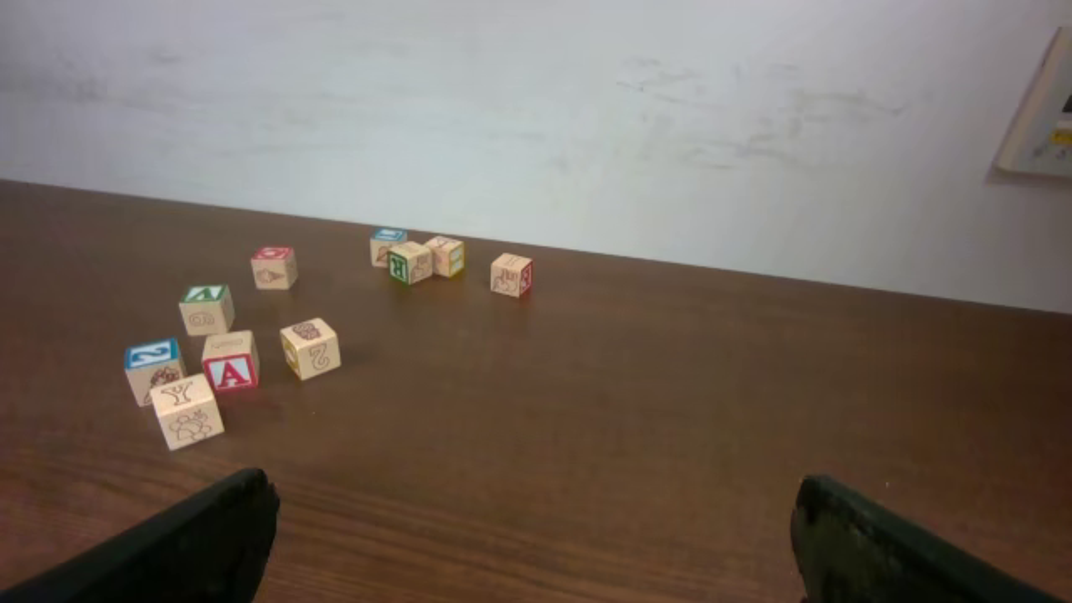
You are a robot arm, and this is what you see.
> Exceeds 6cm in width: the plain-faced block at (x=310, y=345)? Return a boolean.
False
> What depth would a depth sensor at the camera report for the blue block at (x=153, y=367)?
35.0cm.
